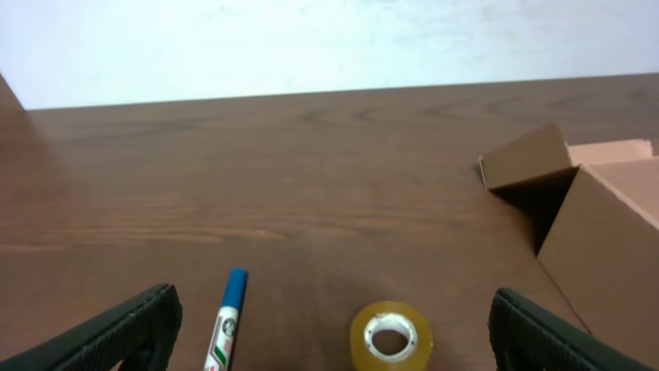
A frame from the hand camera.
What's the range from the camera to point (x=289, y=294) in centimeters? Roughly is fine. Answer in JSON.
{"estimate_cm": 28}
Estimate the distance from the camera to point (x=131, y=282). (in centimeters) Roughly is fine. Answer in JSON.
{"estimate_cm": 30}
Which one's further back, point (x=210, y=173) or point (x=131, y=238)? Answer in JSON.
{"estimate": "point (x=210, y=173)"}
How far away from the viewer does point (x=604, y=323) sit in centimeters? Roughly is fine. Answer in JSON.
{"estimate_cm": 22}
How far is point (x=373, y=215) from me, looking through this camera in centimeters? Roughly is fine. Answer in JSON.
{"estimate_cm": 35}
the depth at point (x=254, y=183) in centimeters? Roughly is fine. Answer in JSON.
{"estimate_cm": 40}
In three-dimensional space, how far apart are point (x=373, y=215) and point (x=131, y=238) in centimeters? Roughly is fine. Answer in JSON.
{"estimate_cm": 25}
